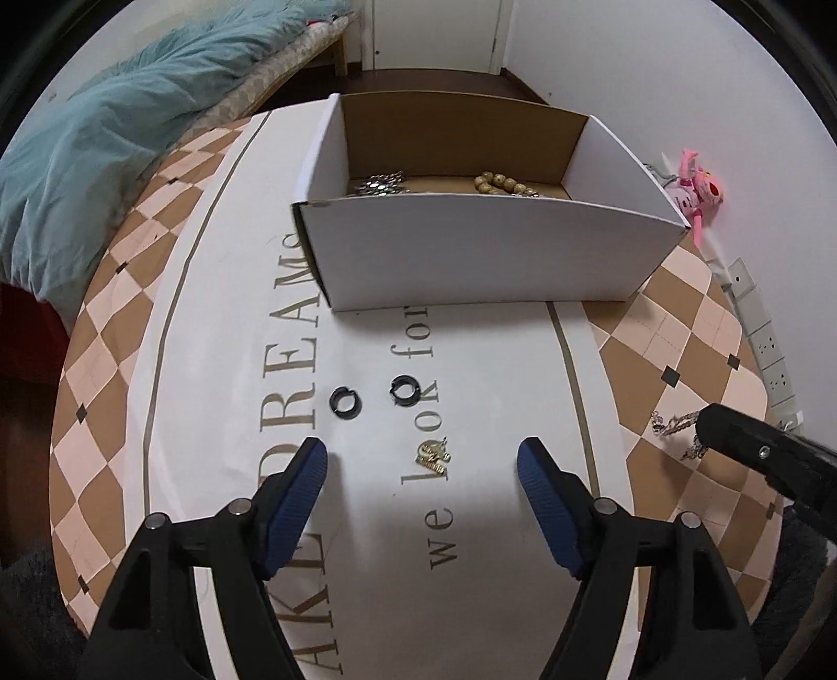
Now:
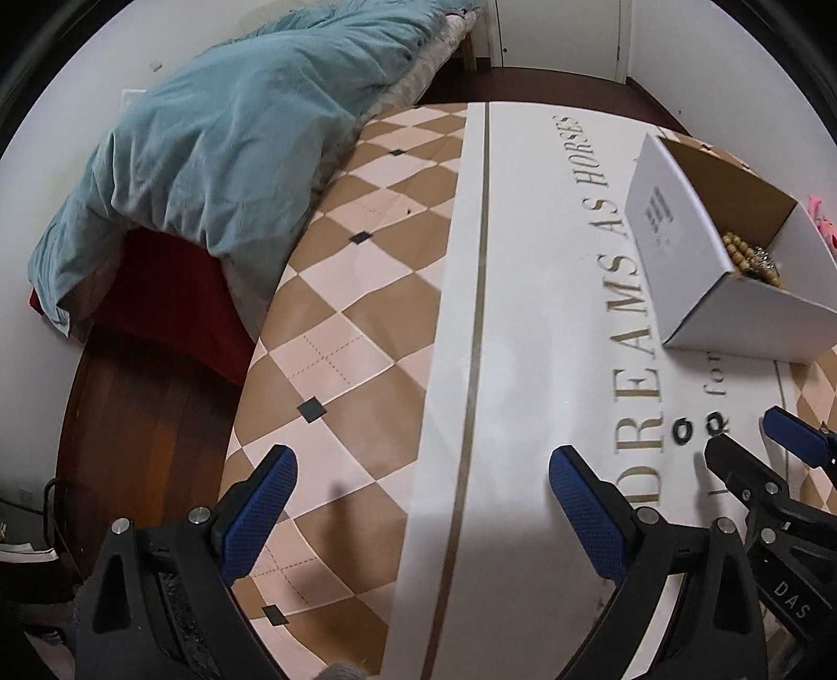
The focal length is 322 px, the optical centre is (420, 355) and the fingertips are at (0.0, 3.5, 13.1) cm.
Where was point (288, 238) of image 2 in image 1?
[84, 277]
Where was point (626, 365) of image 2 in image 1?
[281, 338]
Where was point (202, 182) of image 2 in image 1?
[27, 242]
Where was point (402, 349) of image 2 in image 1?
[123, 355]
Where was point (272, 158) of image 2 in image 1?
[69, 212]
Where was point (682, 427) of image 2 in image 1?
[345, 397]
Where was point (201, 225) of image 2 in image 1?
[29, 278]
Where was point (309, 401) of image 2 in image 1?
[80, 407]
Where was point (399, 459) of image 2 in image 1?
[117, 443]
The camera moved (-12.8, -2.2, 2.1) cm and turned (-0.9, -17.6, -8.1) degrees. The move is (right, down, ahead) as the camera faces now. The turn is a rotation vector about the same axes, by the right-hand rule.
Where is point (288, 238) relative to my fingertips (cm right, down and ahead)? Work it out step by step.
Same point in image 1: (84, 277)
Lens distortion: too large to triangulate
Estimated depth ≈ 21.6 cm
Right of the camera ≈ -9.9 cm
Down from the camera ≈ -8.8 cm
Offset = (right, down, depth) − fingertips = (-9.9, -8.8, 21.6) − (0.0, 3.5, 13.1) = (-9.9, -12.3, 8.5) cm
Between the fingers? no
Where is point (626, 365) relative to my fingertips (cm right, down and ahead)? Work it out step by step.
Same point in image 1: (281, 338)
Lens distortion: too large to triangulate
Estimated depth ≈ 14.4 cm
Right of the camera ≈ 10.8 cm
Down from the camera ≈ 0.5 cm
Offset = (right, down, depth) − fingertips = (10.8, 0.5, 14.4) − (0.0, 3.5, 13.1) = (10.8, -3.0, 1.3) cm
Between the fingers? no
